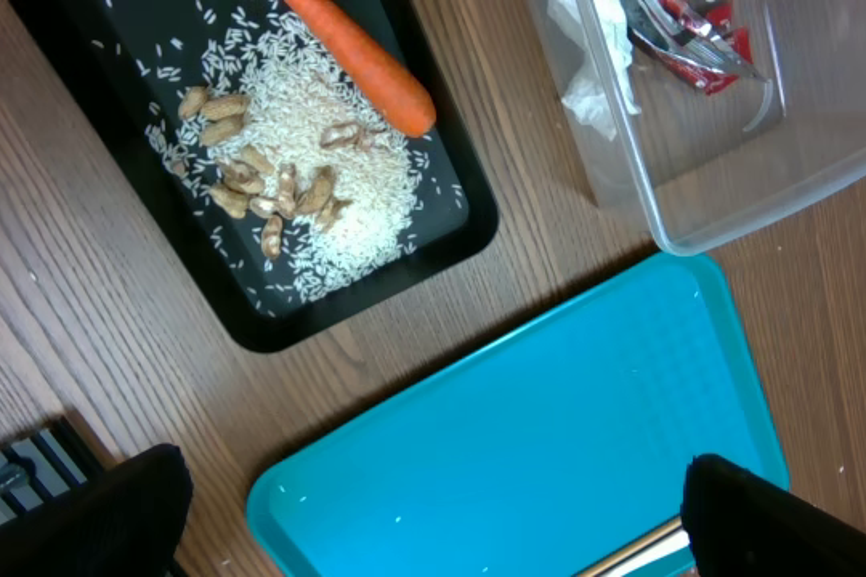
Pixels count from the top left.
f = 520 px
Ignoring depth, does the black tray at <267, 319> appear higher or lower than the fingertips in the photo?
higher
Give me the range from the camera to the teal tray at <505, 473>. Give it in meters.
0.432 m
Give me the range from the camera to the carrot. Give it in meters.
0.309 m
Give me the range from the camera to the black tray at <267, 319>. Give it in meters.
0.359 m
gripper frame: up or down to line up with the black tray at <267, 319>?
down
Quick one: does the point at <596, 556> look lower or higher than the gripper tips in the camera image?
lower
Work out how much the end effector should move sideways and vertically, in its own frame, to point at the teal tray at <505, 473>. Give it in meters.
right 0.056 m / down 0.254 m
